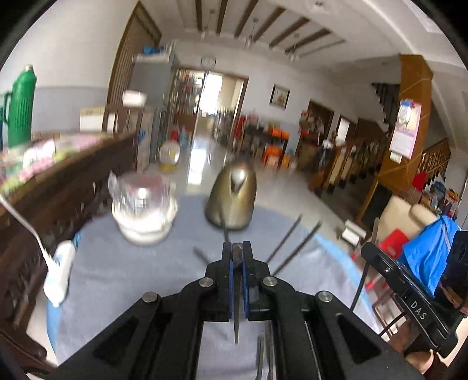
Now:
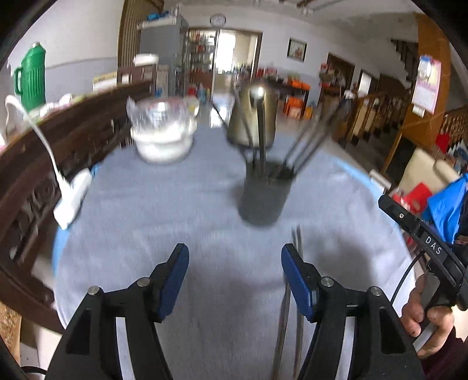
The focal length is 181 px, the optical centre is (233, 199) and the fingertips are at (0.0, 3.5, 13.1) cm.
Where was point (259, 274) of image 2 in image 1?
[235, 362]
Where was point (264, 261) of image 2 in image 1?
[240, 350]
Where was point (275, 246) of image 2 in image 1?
[251, 337]
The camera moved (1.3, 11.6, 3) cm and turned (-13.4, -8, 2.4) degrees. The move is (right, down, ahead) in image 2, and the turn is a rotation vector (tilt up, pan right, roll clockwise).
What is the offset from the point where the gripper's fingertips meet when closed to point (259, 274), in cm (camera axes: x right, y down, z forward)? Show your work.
Same point in image 1: (235, 362)
Lens distortion: too large to triangulate
Depth by eye ~ 25.6 cm
Right of the camera ~ 4.0 cm
Down from the camera ~ 11.4 cm
From the fingertips = (right, down, depth) - fingertips = (4.0, 11.4, 25.6) - (0.0, 3.5, 13.1) = (4.0, 7.9, 12.5) cm
Between the fingers? no
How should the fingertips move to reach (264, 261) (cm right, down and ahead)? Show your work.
Same point in image 1: (240, 350)
Lens distortion: too large to triangulate
Depth by eye ~ 27.5 cm
Right of the camera ~ 5.0 cm
Down from the camera ~ 9.8 cm
From the fingertips = (right, down, depth) - fingertips = (5.0, 9.8, 27.5) - (0.0, 3.5, 13.1) = (5.0, 6.3, 14.4) cm
Between the fingers? no
